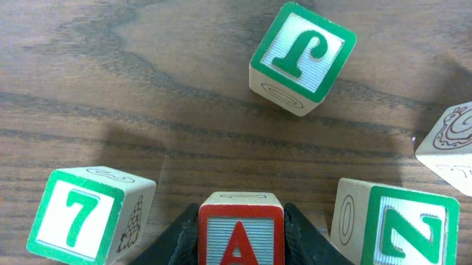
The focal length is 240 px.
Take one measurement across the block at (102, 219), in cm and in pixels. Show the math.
Real size ≈ 4.1 cm
Edges: (41, 201), (143, 232)
Size in pixels = √((143 - 41)² + (232 - 201)²) = 107 px
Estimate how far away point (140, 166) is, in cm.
11.5
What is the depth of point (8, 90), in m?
0.12
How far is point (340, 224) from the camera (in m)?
0.10
